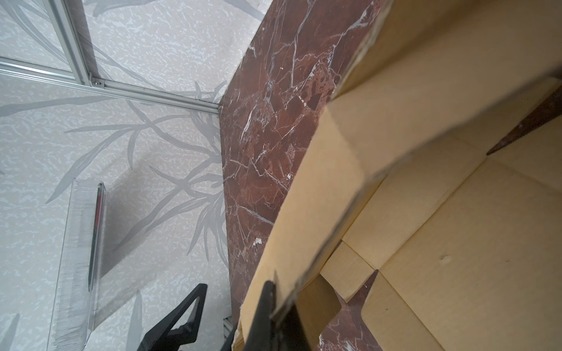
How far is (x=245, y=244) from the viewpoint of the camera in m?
0.53

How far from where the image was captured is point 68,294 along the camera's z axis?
1.393 feet

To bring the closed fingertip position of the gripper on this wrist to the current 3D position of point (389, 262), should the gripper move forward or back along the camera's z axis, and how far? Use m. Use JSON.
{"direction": "forward", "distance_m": 0.108}

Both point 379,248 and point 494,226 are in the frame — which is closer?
point 494,226

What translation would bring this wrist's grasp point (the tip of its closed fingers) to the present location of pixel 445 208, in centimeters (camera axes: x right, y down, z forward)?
(14.6, -2.5, 7.2)

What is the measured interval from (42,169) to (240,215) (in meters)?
0.53

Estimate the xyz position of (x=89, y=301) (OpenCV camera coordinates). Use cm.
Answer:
(-41.4, 26.1, 44.3)

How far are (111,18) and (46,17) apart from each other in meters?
0.13

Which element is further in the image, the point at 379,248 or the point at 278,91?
the point at 278,91

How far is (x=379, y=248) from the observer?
8.19 inches

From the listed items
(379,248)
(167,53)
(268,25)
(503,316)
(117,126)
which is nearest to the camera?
(503,316)

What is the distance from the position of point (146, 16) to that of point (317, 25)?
1.377ft

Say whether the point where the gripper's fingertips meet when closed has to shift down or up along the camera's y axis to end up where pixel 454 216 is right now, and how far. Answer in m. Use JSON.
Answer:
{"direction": "up", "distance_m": 0.020}

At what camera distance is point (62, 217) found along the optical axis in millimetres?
523

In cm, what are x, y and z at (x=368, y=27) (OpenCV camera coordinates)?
(11.4, -17.0, 24.0)

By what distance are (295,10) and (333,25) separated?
0.12 metres

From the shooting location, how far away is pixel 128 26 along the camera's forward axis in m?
0.48

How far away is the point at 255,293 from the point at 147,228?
2.100ft

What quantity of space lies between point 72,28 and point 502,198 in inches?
29.67

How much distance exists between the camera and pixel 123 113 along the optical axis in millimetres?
649

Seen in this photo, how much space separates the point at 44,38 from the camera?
18.86 inches

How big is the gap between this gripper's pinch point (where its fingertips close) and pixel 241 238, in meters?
0.48

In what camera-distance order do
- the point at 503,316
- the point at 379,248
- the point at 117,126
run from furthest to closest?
1. the point at 117,126
2. the point at 379,248
3. the point at 503,316

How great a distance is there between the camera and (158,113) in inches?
27.76

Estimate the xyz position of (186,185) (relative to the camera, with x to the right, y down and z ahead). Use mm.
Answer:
(-310, 28, 701)

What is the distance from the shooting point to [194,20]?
1.602 feet

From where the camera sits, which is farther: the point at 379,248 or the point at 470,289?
the point at 379,248
